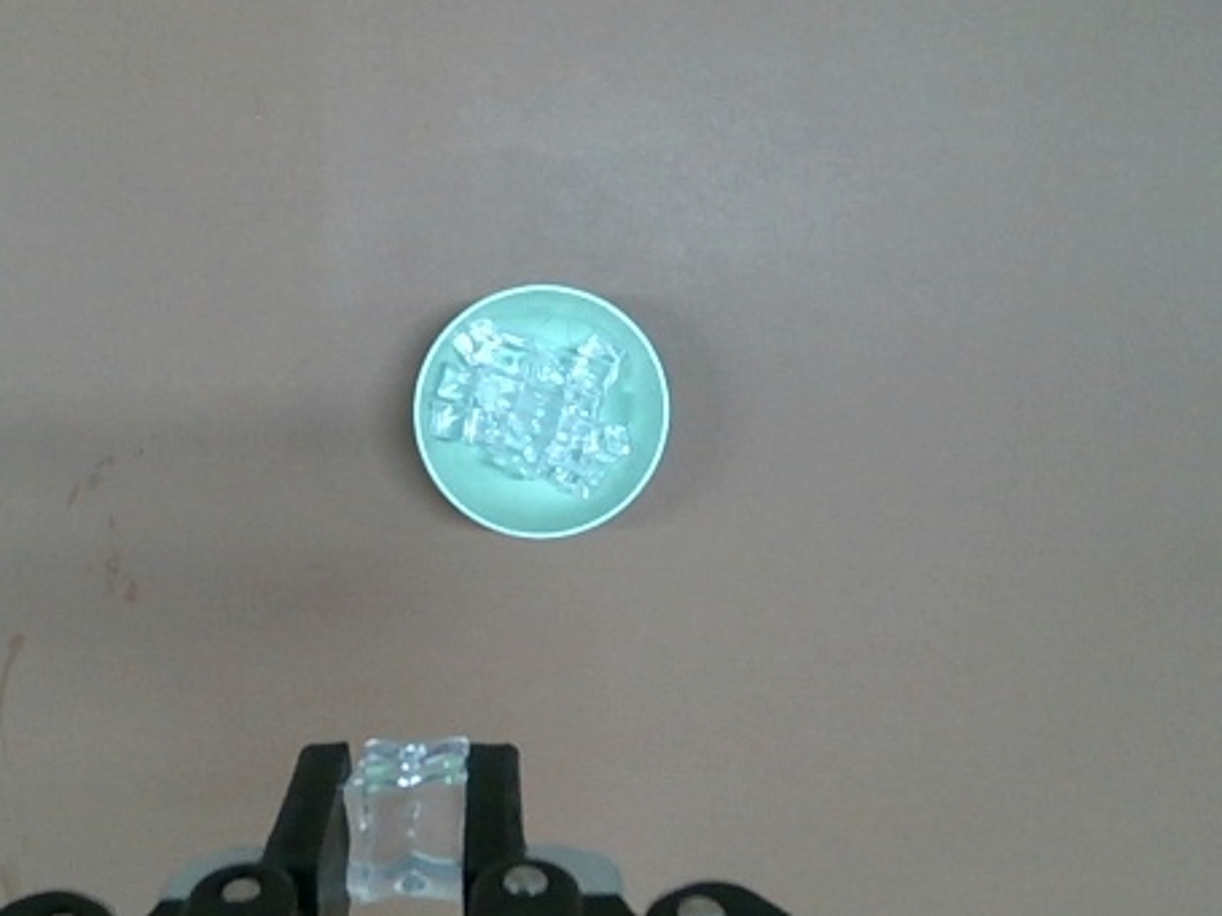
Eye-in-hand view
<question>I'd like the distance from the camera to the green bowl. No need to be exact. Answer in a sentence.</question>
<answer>Along the camera's viewing axis, the green bowl is 57 centimeters out.</answer>
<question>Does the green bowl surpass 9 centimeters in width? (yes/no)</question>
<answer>Yes</answer>
